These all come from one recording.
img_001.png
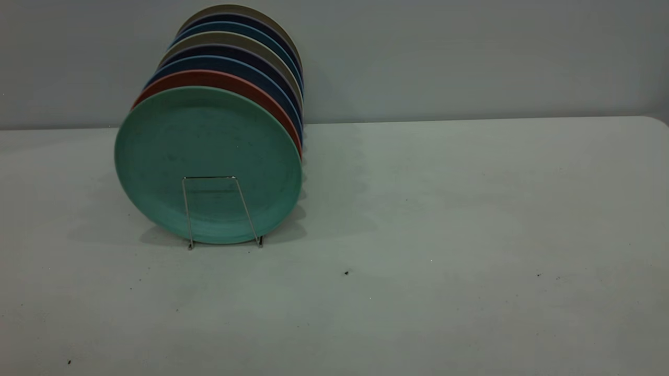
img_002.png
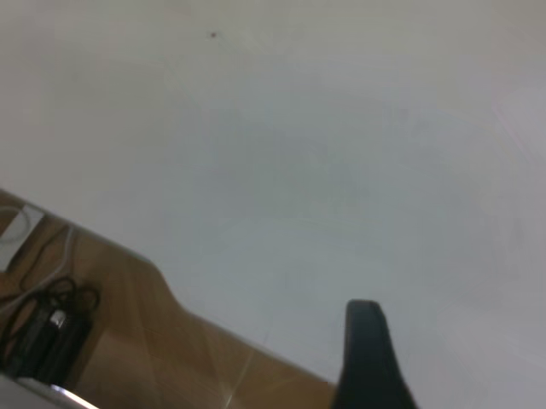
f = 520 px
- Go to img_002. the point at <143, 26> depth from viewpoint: 546 millimetres.
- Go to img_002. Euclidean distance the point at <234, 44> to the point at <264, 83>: 58 millimetres.
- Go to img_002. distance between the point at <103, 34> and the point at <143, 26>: 42 millimetres.
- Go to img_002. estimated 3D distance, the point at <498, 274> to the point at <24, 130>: 444 millimetres.
